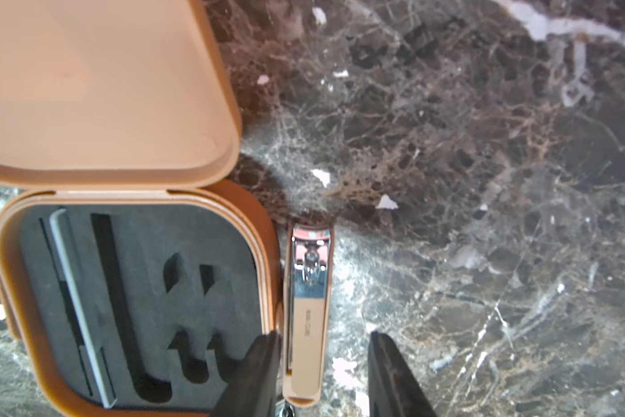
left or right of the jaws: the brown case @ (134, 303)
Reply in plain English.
Relative to the end effector, the brown case @ (134, 303) falls on the left.

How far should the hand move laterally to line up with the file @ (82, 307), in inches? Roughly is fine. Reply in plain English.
Laterally, the file @ (82, 307) lies away from the gripper tips by 4 inches to the left.

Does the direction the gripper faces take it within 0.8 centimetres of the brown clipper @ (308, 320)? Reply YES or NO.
NO.

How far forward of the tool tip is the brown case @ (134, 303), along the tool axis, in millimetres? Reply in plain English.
Only counting the approach direction, the brown case @ (134, 303) is forward of the fingertip plane by 29 millimetres.

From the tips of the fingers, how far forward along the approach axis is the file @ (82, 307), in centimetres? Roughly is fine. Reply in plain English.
Along the gripper's pointing direction, the file @ (82, 307) lies ahead of the fingertips by 3 centimetres.

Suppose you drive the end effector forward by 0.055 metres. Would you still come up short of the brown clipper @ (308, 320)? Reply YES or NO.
NO.

